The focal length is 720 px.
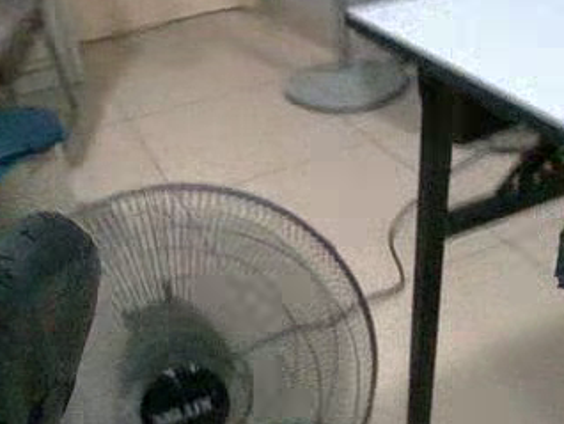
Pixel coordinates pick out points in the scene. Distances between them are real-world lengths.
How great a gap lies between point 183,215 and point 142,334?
5.64 inches

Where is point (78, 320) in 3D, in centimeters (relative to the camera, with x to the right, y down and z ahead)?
(-2.6, 1.4, 9.4)

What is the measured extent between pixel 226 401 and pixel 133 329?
12.9cm

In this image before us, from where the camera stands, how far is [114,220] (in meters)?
0.760

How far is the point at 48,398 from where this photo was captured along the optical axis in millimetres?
80

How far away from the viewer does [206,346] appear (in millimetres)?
815

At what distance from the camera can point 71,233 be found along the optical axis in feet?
0.307

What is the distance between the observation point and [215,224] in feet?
2.581

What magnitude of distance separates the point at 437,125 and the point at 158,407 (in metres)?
0.410

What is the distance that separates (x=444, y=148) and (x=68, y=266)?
2.105ft

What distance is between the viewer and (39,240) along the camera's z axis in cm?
8.8

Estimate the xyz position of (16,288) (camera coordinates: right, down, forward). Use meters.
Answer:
(-0.028, 0.008, 0.078)

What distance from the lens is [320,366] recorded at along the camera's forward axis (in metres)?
0.831

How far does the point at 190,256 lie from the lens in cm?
79.7

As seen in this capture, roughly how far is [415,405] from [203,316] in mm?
290

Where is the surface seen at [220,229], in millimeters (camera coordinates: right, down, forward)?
(-67, 19, 789)

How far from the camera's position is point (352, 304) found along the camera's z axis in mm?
815
